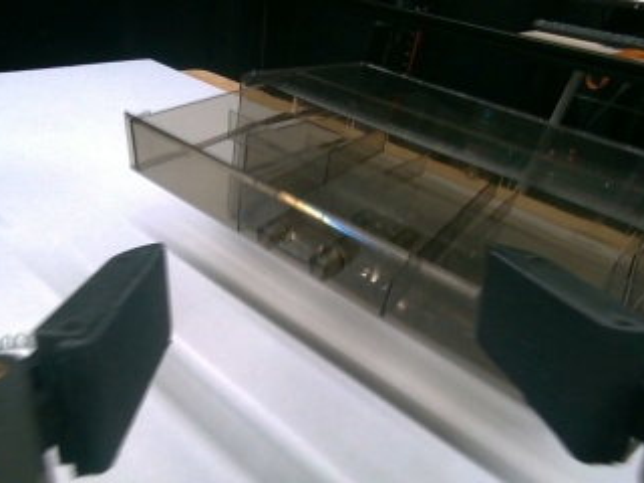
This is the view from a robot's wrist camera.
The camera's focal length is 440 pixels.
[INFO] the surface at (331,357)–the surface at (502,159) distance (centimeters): 18.2
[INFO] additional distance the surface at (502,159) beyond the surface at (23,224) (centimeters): 4.0
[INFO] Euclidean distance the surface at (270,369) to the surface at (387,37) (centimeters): 175.5
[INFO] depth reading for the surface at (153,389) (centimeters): 19.0
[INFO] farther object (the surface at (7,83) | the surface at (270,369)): surface at (7,83)
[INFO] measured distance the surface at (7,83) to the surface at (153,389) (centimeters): 46.7
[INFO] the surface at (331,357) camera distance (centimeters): 22.9
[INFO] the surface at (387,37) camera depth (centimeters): 172.0
